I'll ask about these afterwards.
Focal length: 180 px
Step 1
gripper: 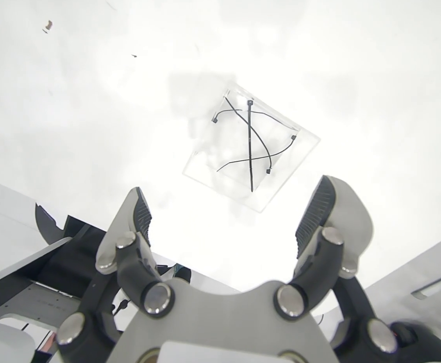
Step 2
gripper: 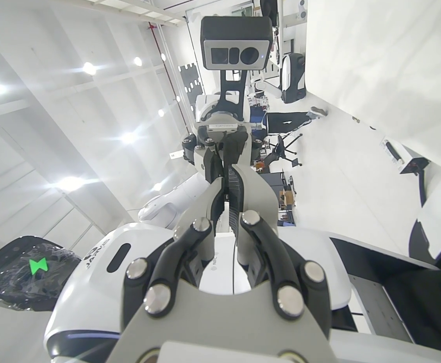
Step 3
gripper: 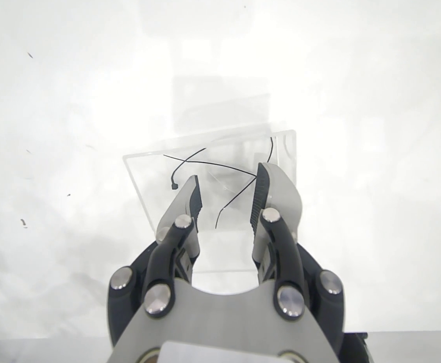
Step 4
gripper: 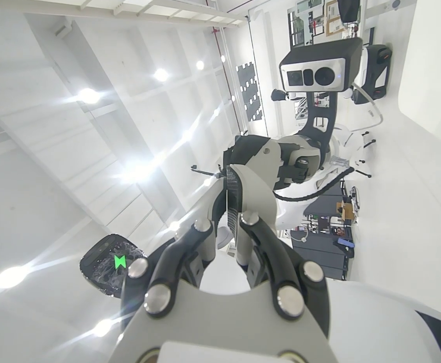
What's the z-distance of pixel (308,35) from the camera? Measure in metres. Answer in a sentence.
Pixel (308,35) sits 4.547 m from the camera.
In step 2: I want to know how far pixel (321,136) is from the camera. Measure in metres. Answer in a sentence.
Along the camera's viewing axis, pixel (321,136) is 2.236 m out.
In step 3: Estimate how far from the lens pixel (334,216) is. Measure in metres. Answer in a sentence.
The image puts pixel (334,216) at a depth of 0.144 m.
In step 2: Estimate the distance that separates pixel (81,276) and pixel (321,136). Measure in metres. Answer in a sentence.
The distance of pixel (81,276) from pixel (321,136) is about 2.594 m.
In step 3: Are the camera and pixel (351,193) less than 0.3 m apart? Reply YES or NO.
YES
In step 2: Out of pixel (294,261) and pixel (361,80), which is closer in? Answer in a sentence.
The nearer to the camera, of pixel (294,261) and pixel (361,80), is pixel (294,261).
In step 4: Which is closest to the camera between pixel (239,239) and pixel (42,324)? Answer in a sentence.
Between pixel (42,324) and pixel (239,239), the nearer to the camera turns out to be pixel (239,239).
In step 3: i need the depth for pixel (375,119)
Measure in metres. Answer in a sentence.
Measured from the camera, pixel (375,119) is 0.110 m away.
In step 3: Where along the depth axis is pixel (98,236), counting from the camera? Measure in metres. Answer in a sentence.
The scene depth at pixel (98,236) is 0.189 m.
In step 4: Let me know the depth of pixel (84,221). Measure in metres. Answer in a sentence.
Measured from the camera, pixel (84,221) is 3.091 m away.
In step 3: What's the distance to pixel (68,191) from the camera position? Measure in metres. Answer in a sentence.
The distance between the camera and pixel (68,191) comes out to 0.168 m.
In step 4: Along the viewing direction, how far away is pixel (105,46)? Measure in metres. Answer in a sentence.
From the lens, pixel (105,46) is about 3.185 m away.
